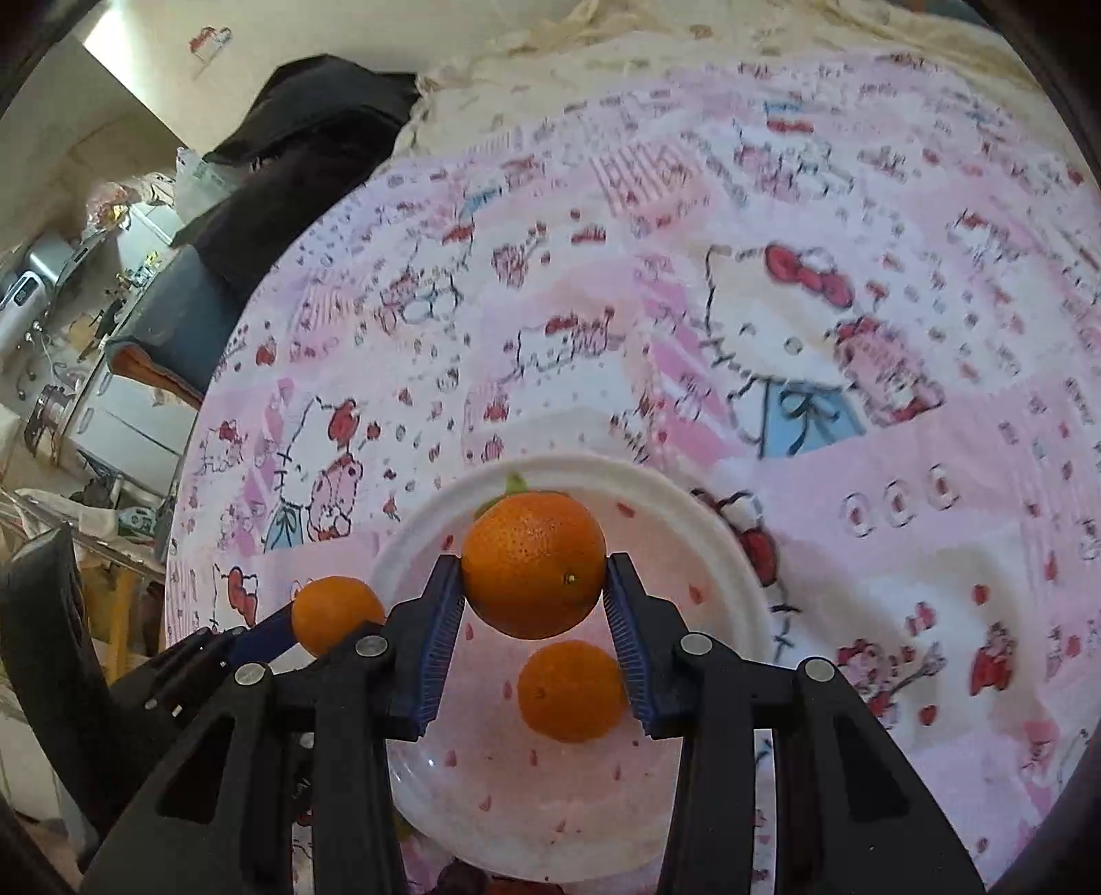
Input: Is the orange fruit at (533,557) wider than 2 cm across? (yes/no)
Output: Yes
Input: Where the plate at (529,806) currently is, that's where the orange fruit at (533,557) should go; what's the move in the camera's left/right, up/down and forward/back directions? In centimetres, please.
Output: Left by 0.2 cm, down by 13.2 cm and forward by 4.0 cm
